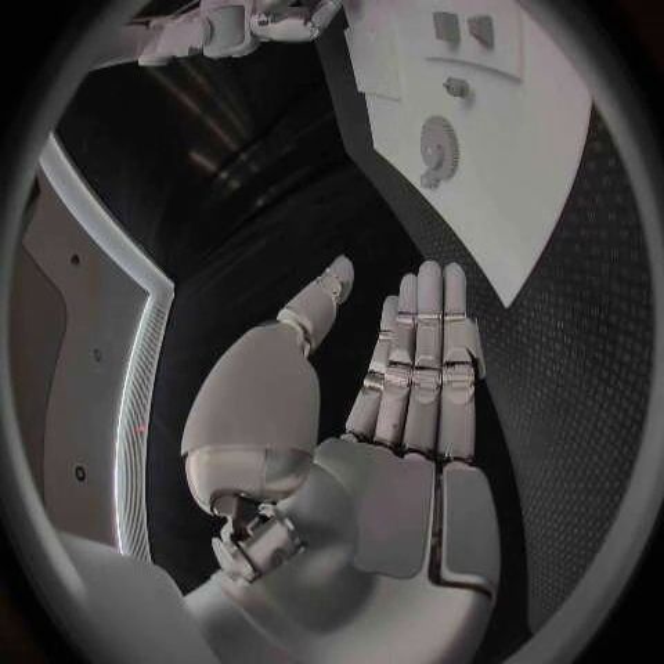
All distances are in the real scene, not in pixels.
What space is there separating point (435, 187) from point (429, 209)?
42 mm

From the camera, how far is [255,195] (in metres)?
1.172

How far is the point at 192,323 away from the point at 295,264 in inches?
34.26

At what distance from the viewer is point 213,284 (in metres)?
1.219

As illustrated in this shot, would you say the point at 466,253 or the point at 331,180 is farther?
the point at 331,180

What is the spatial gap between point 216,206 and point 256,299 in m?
0.729

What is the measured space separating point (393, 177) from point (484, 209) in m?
0.228

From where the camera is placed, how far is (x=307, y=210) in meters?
1.159

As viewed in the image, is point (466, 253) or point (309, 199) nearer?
point (466, 253)

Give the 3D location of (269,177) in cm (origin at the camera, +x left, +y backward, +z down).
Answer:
(45.8, -110.3, -85.7)

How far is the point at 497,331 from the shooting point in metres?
0.183

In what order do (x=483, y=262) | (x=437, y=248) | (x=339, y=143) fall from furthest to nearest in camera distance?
(x=339, y=143) → (x=437, y=248) → (x=483, y=262)

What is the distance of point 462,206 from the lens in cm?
16.9

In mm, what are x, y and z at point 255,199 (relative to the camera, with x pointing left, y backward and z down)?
(587, -1192, -777)

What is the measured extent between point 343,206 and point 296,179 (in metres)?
0.419

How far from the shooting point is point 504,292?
0.152 m

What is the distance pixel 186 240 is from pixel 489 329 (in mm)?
1839

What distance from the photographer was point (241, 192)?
3.673 feet

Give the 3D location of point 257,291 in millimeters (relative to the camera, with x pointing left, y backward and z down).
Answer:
(452, -1048, -191)

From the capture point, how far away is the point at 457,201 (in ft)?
0.571

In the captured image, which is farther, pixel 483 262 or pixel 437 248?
pixel 437 248

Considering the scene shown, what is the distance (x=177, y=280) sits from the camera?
142.4 cm

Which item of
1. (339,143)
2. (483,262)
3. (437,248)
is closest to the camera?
(483,262)
